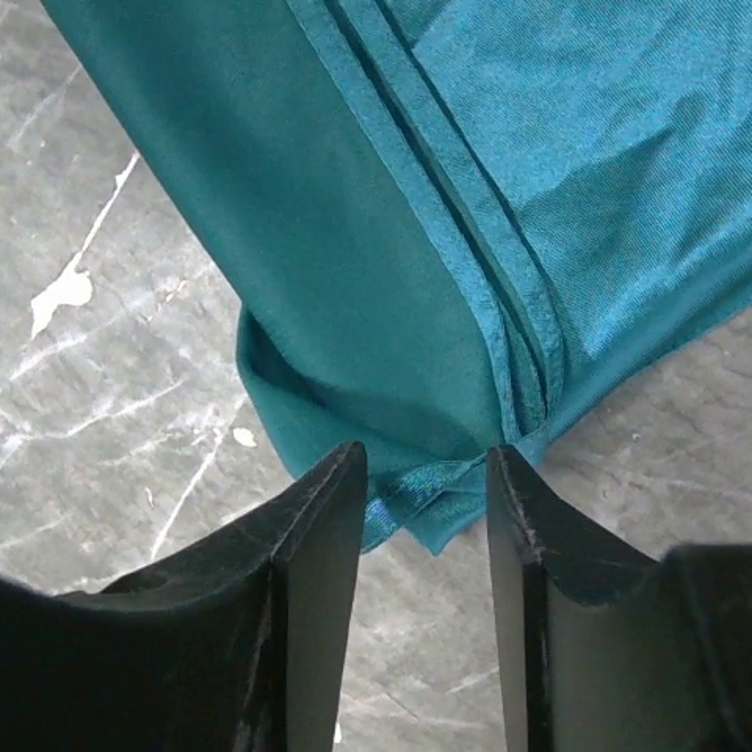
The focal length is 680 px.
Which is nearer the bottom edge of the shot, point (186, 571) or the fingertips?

Point (186, 571)

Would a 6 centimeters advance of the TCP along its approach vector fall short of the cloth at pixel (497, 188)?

Yes

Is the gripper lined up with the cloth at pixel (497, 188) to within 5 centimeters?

Yes

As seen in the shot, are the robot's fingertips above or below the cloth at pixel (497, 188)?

Below

